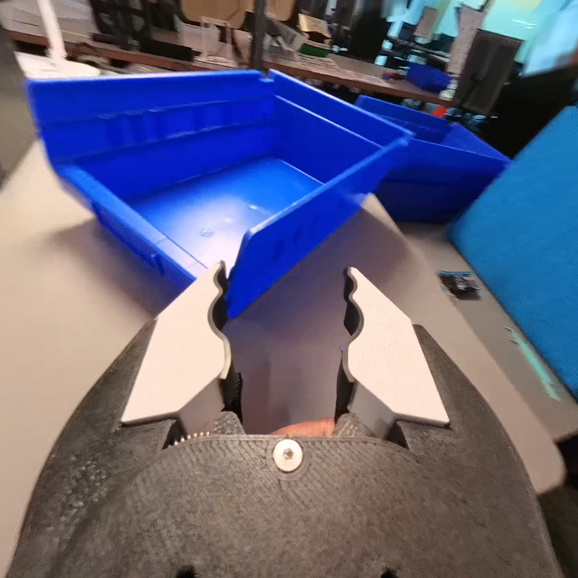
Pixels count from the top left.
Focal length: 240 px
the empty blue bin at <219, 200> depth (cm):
28.9
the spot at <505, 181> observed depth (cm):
46.1
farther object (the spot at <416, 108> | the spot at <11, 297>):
spot at <416, 108>
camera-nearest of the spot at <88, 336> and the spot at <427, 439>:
spot at <427, 439>
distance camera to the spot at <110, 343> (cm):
17.2
